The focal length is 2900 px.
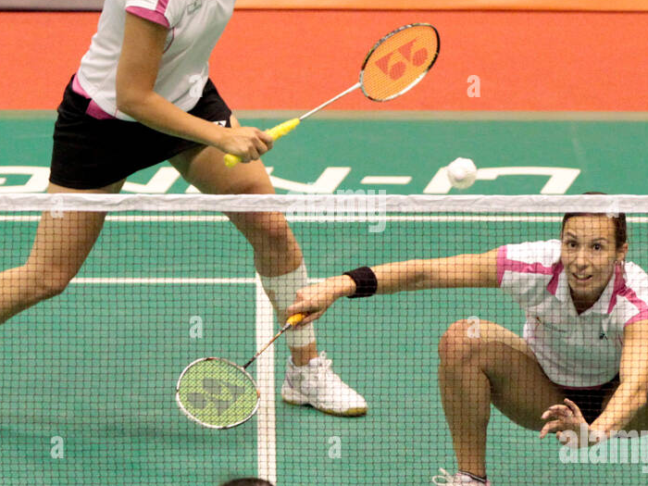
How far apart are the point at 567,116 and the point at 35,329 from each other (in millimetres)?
5177

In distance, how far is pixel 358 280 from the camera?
822cm

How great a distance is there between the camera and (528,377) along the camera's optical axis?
8.57m

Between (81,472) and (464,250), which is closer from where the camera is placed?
(81,472)

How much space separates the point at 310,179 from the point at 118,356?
363 centimetres

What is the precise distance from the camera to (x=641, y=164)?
50.3 ft

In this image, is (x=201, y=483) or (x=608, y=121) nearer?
(x=201, y=483)

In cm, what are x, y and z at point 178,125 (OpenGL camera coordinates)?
(-45, 37, -906)

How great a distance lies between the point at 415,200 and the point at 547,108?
800cm

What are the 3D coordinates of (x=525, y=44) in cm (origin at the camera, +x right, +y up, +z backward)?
(114, 112, -1640)

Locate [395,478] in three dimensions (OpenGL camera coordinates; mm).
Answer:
(232, -760, -9372)

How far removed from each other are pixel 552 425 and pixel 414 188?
7.42m

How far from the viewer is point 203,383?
884cm

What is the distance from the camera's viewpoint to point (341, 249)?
1345 centimetres

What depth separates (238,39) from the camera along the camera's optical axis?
16.3 meters

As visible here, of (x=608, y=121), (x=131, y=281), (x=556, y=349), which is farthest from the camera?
(x=608, y=121)

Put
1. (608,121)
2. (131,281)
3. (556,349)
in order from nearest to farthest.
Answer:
(556,349)
(131,281)
(608,121)

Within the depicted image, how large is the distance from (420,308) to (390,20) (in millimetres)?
4338

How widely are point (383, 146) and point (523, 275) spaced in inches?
277

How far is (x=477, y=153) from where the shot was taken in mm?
15482

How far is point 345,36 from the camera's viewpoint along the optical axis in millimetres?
16331

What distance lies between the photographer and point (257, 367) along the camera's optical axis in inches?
437

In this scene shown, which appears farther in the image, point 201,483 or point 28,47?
point 28,47
